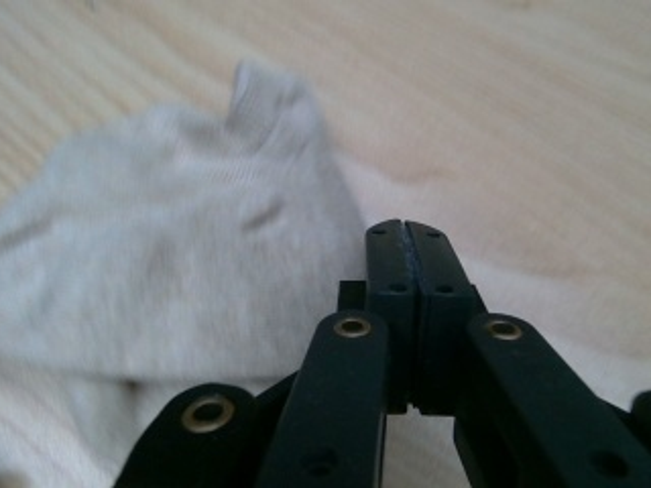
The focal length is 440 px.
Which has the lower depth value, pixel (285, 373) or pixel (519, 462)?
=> pixel (519, 462)
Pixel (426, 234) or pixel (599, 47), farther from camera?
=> pixel (599, 47)
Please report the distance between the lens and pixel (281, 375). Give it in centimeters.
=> 9.5 centimetres
